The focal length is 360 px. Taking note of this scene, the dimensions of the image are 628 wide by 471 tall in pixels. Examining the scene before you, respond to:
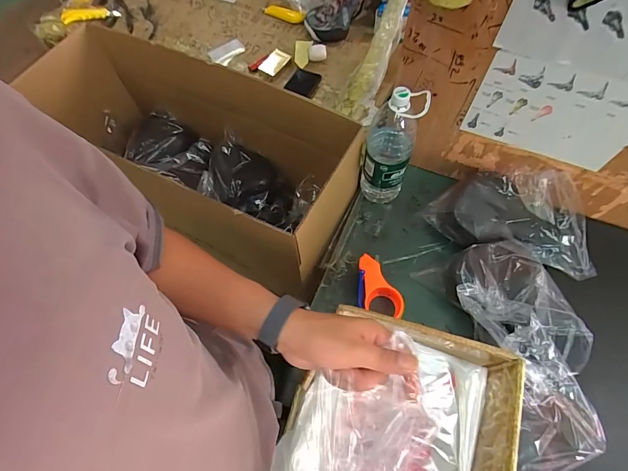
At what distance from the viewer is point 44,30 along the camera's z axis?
3.621 ft

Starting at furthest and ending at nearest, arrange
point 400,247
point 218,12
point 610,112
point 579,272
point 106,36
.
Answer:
point 218,12
point 106,36
point 400,247
point 579,272
point 610,112

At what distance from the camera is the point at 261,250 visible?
782 mm

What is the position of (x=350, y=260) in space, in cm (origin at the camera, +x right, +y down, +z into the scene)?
(8.7, 5.9, 85.5)

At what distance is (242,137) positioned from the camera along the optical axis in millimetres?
1027

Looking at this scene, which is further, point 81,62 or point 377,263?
point 81,62

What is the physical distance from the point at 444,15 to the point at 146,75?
32.45 inches

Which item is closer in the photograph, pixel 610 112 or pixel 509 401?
pixel 509 401

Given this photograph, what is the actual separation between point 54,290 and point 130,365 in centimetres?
6.0

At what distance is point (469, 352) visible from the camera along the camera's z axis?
62.7 cm

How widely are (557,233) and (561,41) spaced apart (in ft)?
1.151

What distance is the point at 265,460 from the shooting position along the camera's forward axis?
0.403 m

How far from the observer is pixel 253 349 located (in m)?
0.528

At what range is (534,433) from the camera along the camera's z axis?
59.8cm

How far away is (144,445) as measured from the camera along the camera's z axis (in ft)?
0.714

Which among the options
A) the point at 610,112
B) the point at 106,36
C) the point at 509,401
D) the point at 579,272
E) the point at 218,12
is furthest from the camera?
the point at 218,12

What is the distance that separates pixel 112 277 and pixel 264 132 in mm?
807

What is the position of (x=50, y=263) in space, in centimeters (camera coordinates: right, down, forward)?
(-13.7, 1.4, 18.8)

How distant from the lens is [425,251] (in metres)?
0.866

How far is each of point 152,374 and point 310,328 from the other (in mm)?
173

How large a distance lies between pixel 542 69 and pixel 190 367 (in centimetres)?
70.4

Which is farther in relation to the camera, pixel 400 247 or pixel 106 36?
pixel 106 36

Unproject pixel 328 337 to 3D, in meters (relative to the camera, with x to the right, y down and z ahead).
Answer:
(0.014, 0.102, 0.361)
